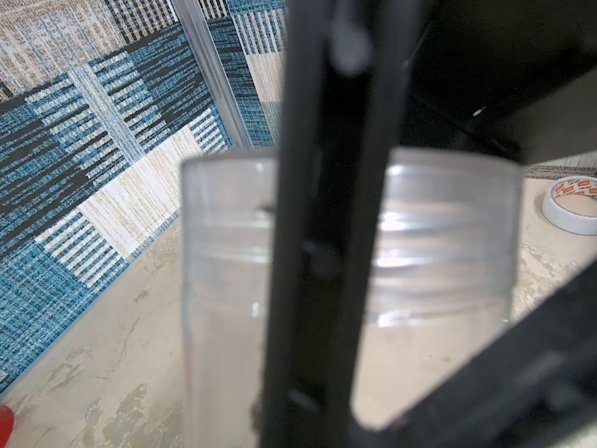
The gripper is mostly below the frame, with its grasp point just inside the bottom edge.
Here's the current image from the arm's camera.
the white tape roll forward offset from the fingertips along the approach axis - 31.3 centimeters.
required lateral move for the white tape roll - Right.
